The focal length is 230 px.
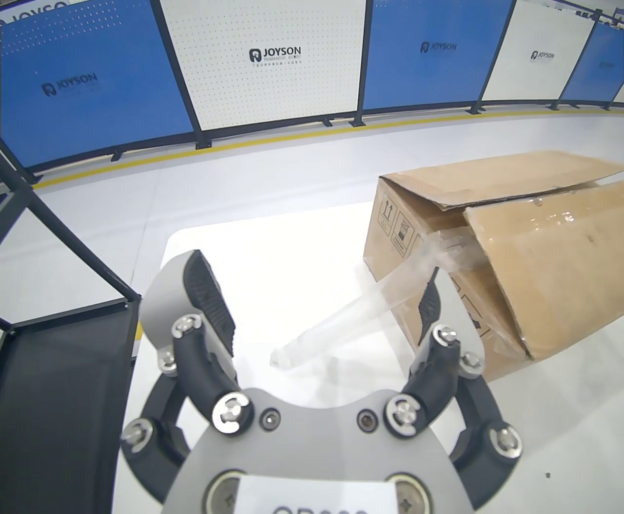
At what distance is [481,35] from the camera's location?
183.0 centimetres

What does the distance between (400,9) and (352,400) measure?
2519mm

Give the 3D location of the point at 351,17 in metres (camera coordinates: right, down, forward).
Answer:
(0.255, -1.770, 1.606)

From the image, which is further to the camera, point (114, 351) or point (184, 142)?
point (184, 142)

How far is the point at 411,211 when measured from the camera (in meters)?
0.248

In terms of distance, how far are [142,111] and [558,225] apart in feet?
8.211

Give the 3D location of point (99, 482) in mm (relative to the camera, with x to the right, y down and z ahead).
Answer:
(-387, 400, 361)

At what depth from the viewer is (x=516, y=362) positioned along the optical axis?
0.159m

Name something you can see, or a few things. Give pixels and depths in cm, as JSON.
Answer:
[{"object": "box", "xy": [511, 242], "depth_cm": 18.0}]

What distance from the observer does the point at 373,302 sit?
23.8 centimetres

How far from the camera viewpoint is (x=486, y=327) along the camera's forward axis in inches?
7.03

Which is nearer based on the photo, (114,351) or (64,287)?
(114,351)

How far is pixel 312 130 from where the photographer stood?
2.179 m

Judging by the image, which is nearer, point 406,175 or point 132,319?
point 406,175

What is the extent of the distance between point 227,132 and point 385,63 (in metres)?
1.483

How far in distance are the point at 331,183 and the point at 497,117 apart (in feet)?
7.078

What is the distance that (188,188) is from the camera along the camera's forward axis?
1.677 m

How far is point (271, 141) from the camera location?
2077mm
